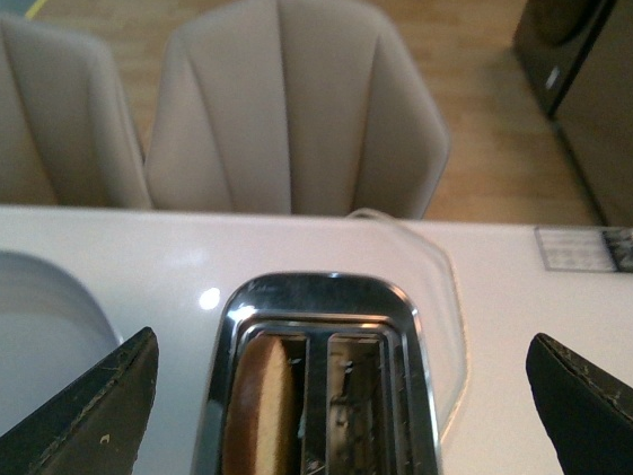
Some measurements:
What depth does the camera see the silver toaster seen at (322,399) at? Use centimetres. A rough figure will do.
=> approximately 30 centimetres
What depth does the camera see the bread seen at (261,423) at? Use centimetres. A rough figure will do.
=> approximately 25 centimetres
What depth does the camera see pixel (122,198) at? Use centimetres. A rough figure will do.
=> approximately 68 centimetres
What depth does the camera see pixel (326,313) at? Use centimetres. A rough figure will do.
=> approximately 33 centimetres
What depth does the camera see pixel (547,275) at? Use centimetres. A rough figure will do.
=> approximately 59 centimetres
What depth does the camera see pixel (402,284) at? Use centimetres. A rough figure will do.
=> approximately 58 centimetres
